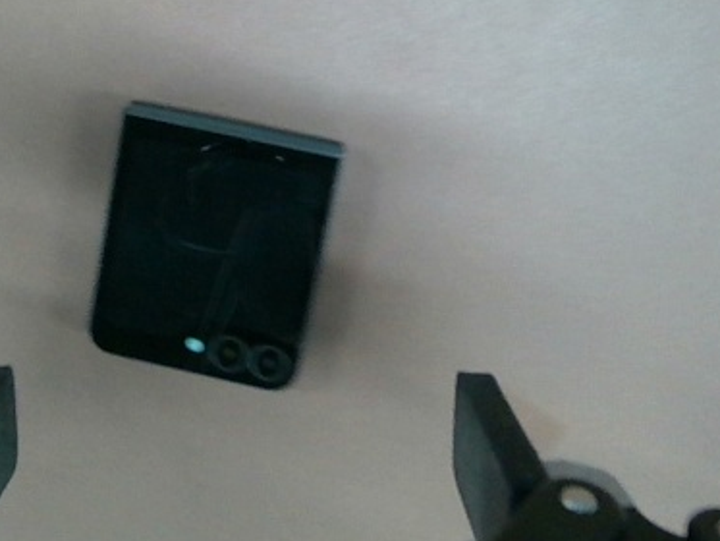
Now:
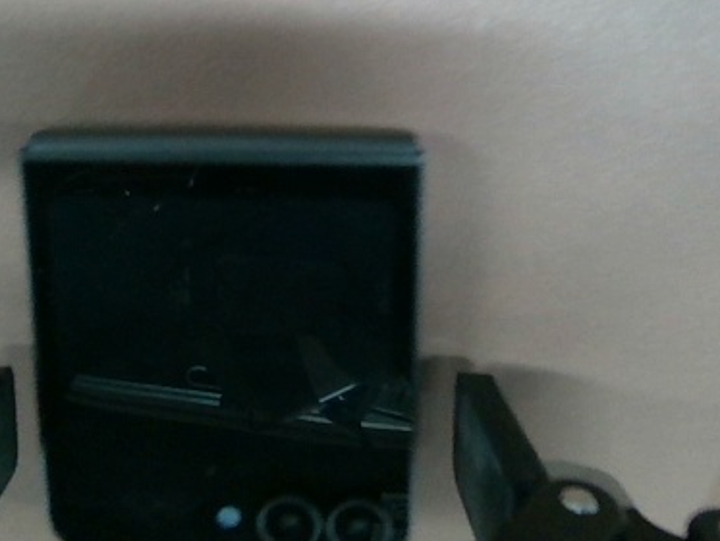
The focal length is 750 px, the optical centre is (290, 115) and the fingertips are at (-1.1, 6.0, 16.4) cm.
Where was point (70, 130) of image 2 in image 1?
[152, 103]
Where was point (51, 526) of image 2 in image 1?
[90, 333]
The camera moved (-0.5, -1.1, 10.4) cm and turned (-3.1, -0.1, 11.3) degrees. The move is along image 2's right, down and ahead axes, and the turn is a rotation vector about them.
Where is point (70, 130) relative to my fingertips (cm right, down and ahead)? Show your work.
Same point in image 1: (152, 103)
Lens distortion: small
Corrected for the turn = (152, 103) rotated by (3.1, 0.1, -11.3) degrees = (149, 90)
Parallax in x = 149 - 70 = 79 px
Pixels from centre = 149 - 290 = -141 px
Depth = (focal length * move right - pixels from centre * move ahead) / parallax = (750 * (-0.5) - (-141) * 10.4) / 79 = (-375 - (-1466.4)) / 79 = 1091.4 / 79 = 13.8 cm
Right of the camera = (x - centre x) * depth / focal length = (70 - 290) * 13.8 / 750 = -4.0 cm
Down from the camera = (y - centre y) * depth / focal length = (130 - 115) * 13.8 / 750 = 0.3 cm
From the fingertips = (right, down, depth) - fingertips = (-4.0, 0.3, 13.8) - (-1.1, 6.0, 16.4) = (-2.9, -5.7, -2.6) cm
If I closed now, would that point be between the fingertips? no
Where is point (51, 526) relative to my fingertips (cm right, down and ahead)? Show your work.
Same point in image 1: (90, 333)
Lens distortion: small
Corrected for the turn = (90, 333) rotated by (3.1, 0.1, -11.3) degrees = (136, 324)
Parallax in y = 324 - 526 = -202 px
Pixels from centre = 324 - 115 = 209 px
Depth = (focal length * move down - pixels from centre * move ahead) / parallax = (750 * (-1.1) - 209 * 10.4) / (-202) = (-825 - 2173.6) / (-202) = -2998.6 / (-202) = 14.8 cm
Right of the camera = (x - centre x) * depth / focal length = (51 - 290) * 14.8 / 750 = -4.7 cm
Down from the camera = (y - centre y) * depth / focal length = (526 - 115) * 14.8 / 750 = 8.1 cm
From the fingertips = (right, down, depth) - fingertips = (-4.7, 8.1, 14.8) - (-1.1, 6.0, 16.4) = (-3.6, 2.1, -1.6) cm
If I closed now, would that point be between the fingertips? no
